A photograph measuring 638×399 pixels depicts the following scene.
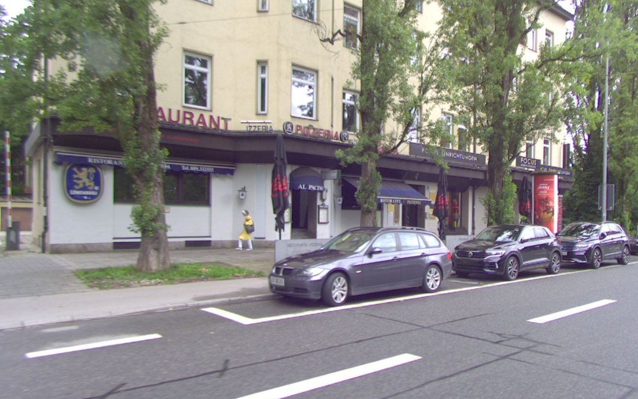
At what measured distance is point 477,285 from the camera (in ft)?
35.7

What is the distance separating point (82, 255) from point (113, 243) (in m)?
1.74

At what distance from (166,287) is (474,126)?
14.7 metres

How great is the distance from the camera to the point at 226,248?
1914 cm

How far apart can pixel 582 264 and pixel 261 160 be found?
13360mm

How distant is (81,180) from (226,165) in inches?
213

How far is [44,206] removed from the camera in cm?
1694

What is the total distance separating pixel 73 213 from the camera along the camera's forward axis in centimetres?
1697

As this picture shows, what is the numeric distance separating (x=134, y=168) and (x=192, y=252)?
242 inches

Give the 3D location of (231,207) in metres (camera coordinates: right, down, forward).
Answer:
(-3.75, 0.34, 20.30)

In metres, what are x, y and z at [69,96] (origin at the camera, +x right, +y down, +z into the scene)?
(-4.93, -1.95, 9.67)

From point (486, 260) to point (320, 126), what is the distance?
11460 mm

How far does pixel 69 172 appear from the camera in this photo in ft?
55.2

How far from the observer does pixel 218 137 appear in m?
18.8

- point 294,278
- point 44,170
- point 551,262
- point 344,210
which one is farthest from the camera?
point 344,210

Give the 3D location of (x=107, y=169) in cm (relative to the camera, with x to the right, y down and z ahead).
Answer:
(-775, -105, 1764)

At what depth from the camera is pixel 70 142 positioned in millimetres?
16802

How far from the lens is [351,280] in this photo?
8.79 m

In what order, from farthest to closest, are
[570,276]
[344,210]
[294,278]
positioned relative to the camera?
[344,210] > [570,276] > [294,278]

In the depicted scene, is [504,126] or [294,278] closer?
[294,278]

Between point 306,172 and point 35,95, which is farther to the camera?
point 306,172

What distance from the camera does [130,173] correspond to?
38.7ft

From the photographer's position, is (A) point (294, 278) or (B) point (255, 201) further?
(B) point (255, 201)
